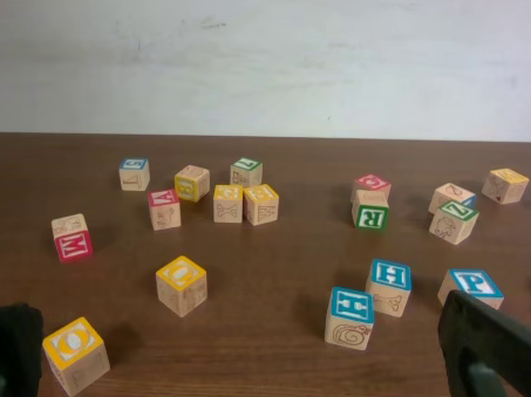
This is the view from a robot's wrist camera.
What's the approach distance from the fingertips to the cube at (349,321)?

Around 12.9 cm.

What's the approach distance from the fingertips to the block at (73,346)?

Around 10.6 cm.

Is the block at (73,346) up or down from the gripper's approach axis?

Down.

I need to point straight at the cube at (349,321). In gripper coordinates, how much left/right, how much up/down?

Right 8.6 cm / down 13.2 cm.

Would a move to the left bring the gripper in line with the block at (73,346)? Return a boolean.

True

